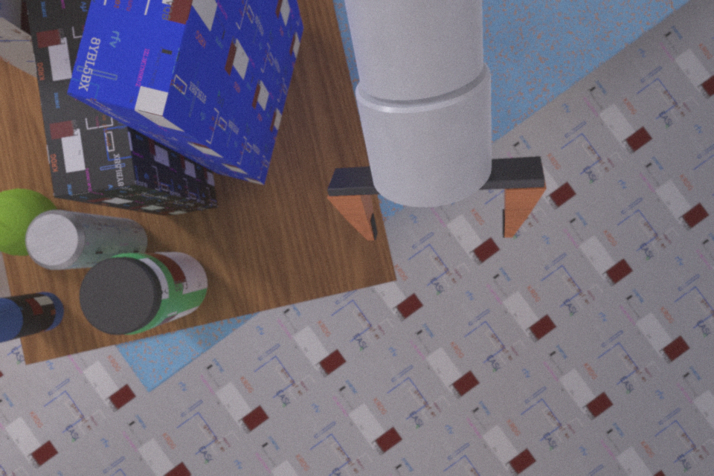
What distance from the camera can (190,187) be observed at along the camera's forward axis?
47.0cm

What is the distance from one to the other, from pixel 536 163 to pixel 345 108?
32.4 centimetres

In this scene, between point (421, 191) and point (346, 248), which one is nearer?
point (421, 191)

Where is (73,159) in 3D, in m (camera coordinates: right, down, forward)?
(-0.209, -0.058, 0.351)

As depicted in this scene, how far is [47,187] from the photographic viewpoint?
55.5cm

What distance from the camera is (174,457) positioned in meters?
1.429

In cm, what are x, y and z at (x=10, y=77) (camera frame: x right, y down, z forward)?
(-40.5, -18.7, 55.8)

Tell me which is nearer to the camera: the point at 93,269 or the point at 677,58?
the point at 93,269

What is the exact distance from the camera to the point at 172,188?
1.383ft

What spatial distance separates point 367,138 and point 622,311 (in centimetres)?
144.4

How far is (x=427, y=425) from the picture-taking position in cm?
142.9

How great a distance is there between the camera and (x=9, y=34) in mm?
386

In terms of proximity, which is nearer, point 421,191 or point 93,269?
point 421,191

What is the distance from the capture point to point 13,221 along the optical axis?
489 millimetres

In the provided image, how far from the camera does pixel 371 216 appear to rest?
319mm

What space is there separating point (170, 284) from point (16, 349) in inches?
52.82

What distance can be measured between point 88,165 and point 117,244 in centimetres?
15.0
